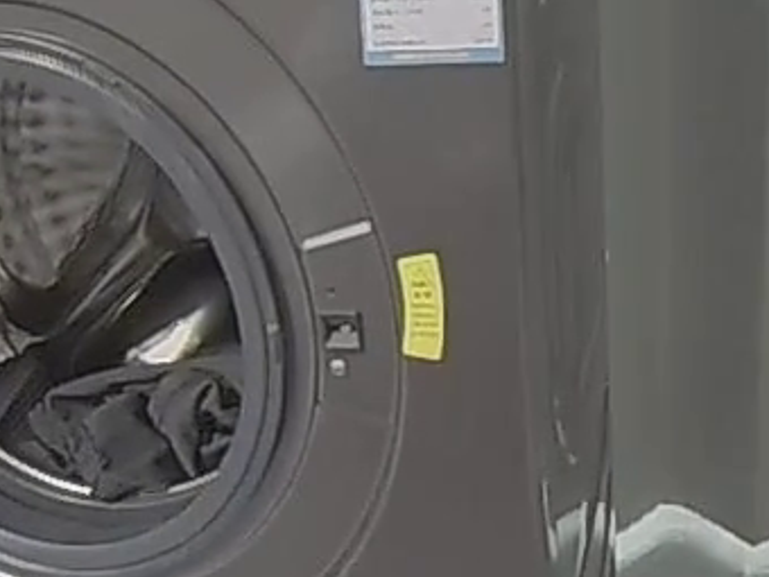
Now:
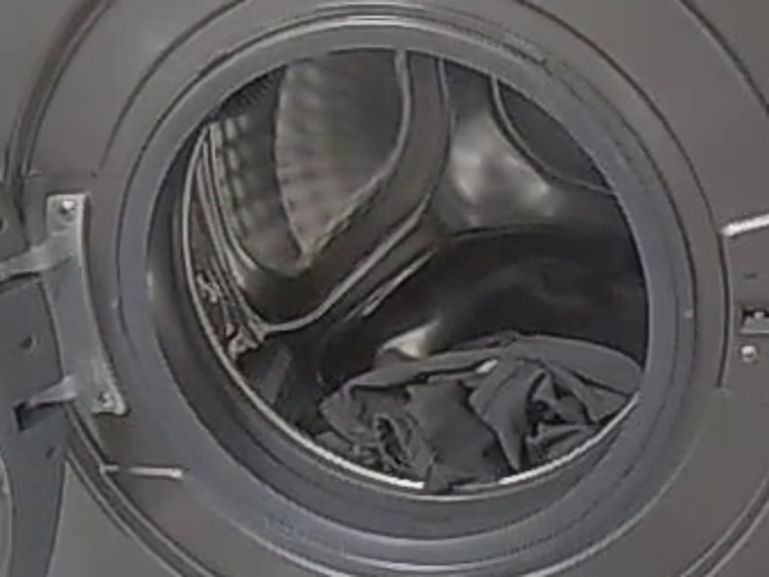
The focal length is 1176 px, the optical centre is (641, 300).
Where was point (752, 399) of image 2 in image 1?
[346, 412]
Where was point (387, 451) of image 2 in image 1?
[65, 458]
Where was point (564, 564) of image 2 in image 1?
[199, 572]
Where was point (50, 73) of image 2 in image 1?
out of view
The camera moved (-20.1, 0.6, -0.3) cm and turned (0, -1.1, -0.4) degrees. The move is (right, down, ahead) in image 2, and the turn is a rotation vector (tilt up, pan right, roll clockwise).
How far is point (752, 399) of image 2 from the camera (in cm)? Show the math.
In image 1: (346, 412)
Lens distortion: small
Corrected for the turn = (346, 412) rotated by (0, 1.1, 0.4) degrees = (369, 410)
Parallax in x = 369 - 752 = -383 px
Pixels from centre = 369 - 641 = -272 px
Depth = (focal length · move right - pixels from centre · move ahead) / parallax = (1176 · (-20.1) - (-272) · (-0.3)) / (-383) = (-23637.6 - 81.6) / (-383) = -23719.2 / (-383) = 61.9 cm
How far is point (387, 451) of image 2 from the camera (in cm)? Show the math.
In image 1: (65, 458)
Lens distortion: too large to triangulate
Estimated depth ≈ 74.4 cm
